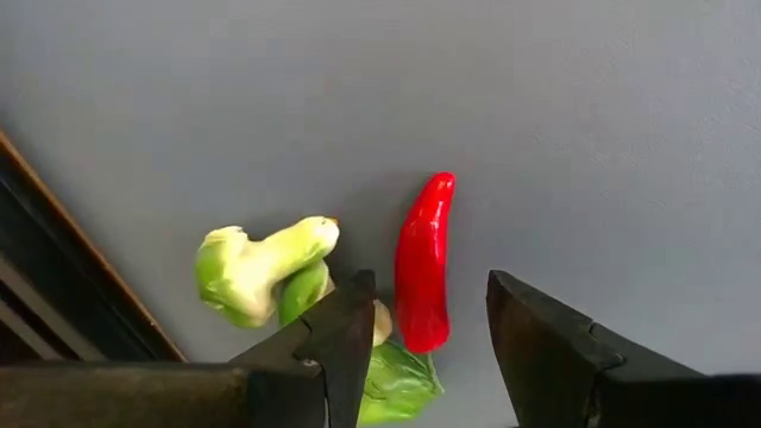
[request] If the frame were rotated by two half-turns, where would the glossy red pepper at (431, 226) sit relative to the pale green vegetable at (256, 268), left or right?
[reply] right
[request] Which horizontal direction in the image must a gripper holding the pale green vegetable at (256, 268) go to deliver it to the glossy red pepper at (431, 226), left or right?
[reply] right
